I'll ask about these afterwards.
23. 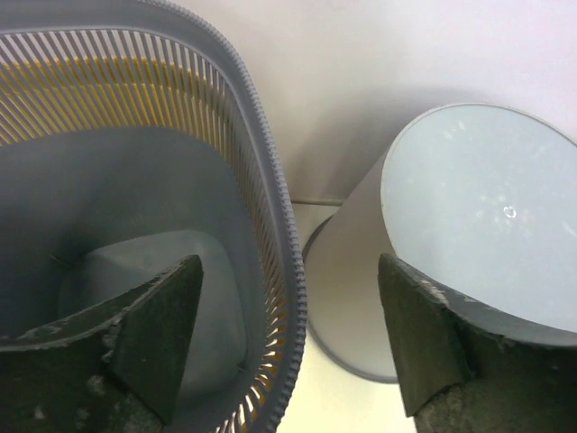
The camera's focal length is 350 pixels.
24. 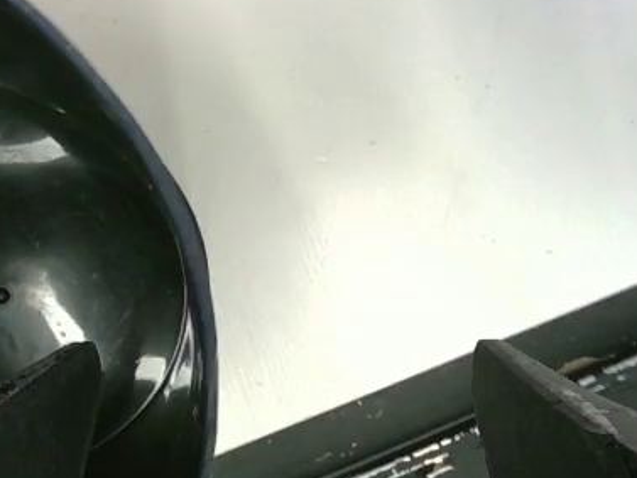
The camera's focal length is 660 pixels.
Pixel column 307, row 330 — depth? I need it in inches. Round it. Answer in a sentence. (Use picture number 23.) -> It's 18 inches away.
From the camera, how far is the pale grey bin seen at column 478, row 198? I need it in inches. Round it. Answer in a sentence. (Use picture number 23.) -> I'd estimate 10 inches.
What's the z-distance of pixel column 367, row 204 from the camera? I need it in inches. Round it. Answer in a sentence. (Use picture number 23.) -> The camera is 11 inches from pixel column 367, row 204.
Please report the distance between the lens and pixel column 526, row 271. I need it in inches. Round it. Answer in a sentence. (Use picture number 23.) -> It's about 9 inches away.
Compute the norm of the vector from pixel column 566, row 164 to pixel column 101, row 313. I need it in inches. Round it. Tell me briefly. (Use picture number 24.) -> Somewhere around 12 inches.
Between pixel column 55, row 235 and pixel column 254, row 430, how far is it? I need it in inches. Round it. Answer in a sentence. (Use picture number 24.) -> That's roughly 7 inches.
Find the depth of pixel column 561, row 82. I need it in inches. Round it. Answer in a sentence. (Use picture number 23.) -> It's about 12 inches away.
